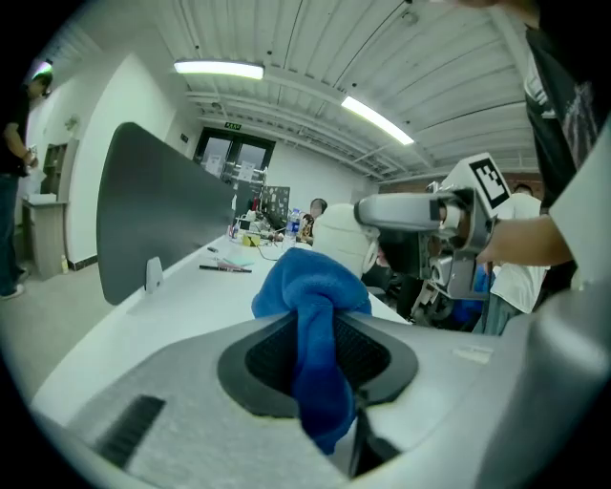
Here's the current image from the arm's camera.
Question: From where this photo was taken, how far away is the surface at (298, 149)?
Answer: Its depth is about 3.278 meters.

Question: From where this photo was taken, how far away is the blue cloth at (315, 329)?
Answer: Its depth is about 0.084 meters.

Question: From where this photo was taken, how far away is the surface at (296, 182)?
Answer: Its depth is about 3.444 meters.

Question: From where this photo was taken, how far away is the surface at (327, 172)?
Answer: Its depth is about 3.585 meters.

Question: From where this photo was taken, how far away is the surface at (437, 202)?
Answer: Its depth is about 0.098 meters.

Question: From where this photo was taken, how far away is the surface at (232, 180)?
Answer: Its depth is about 3.089 meters.

